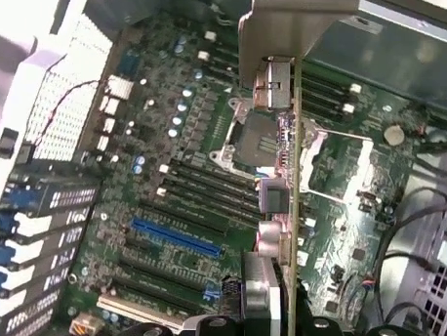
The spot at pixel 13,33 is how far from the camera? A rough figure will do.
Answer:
16 in.
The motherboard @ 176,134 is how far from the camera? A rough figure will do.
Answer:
15 in.
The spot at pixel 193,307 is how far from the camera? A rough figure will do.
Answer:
15 in.
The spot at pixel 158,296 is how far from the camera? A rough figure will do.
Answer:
15 in.
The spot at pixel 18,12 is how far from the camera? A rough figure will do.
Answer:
16 in.
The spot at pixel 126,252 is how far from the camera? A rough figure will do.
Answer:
15 in.
